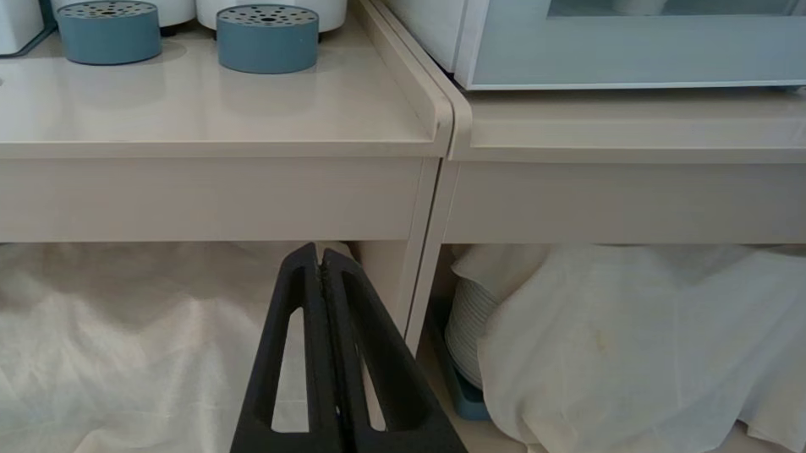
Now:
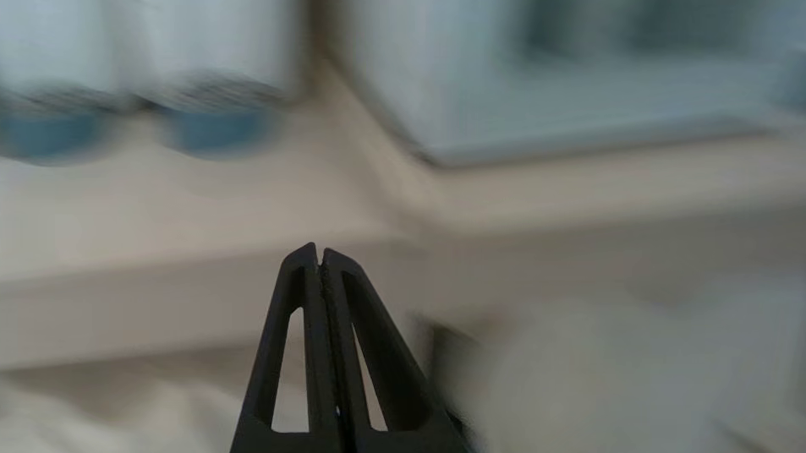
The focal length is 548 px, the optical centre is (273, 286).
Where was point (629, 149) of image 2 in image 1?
[669, 99]
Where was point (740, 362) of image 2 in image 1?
[756, 341]
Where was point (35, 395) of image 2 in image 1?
[61, 294]
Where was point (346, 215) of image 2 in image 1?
[381, 125]
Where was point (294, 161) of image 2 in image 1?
[336, 81]
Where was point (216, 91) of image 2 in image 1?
[266, 11]
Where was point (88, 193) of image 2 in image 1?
[135, 89]
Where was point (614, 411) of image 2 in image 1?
[622, 377]
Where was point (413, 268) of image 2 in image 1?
[441, 182]
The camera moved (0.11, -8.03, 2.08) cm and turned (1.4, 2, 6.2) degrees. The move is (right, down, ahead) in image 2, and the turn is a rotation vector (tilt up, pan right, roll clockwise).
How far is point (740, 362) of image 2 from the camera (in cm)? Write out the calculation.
Match in image 1: (756, 341)
Lens distortion: too large to triangulate
Depth by eye ≈ 71.8 cm
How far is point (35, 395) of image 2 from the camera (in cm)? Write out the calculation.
Match in image 1: (61, 294)
Lens distortion: small
With the camera's turn undone = (61, 294) rotated by (-1.4, -2, -6.2) degrees = (41, 332)
Parallax in y = 332 − 395 = -63 px
Pixels from centre = 332 − 286 = 46 px
Depth = (focal length × move down − pixels from centre × move ahead) / parallax = (548 × (-8.03) − 46 × 2.08) / (-63) = (-4400.44 − 95.68) / (-63) = -4496.12 / (-63) = 71.4 cm
